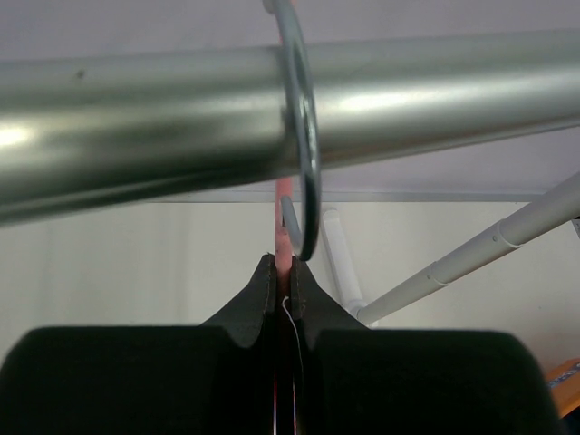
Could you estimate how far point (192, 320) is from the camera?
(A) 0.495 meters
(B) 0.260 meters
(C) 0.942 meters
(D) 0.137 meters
(A)
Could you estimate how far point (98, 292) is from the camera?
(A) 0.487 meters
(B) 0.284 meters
(A)
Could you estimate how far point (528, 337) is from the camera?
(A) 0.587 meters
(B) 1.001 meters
(A)
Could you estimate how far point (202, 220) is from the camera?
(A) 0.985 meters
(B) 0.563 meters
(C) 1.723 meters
(B)
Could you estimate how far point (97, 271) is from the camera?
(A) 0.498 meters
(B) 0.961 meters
(A)
